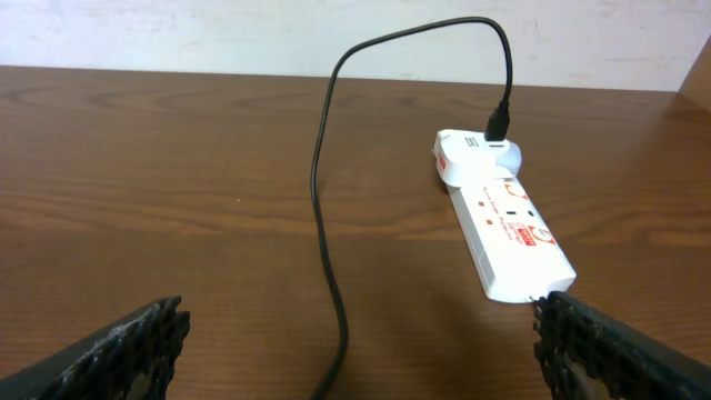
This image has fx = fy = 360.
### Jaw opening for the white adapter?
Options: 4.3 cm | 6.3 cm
6.3 cm

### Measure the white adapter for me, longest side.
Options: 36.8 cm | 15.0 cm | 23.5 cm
15.0 cm

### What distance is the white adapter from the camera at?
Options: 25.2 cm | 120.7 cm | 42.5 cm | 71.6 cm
25.2 cm

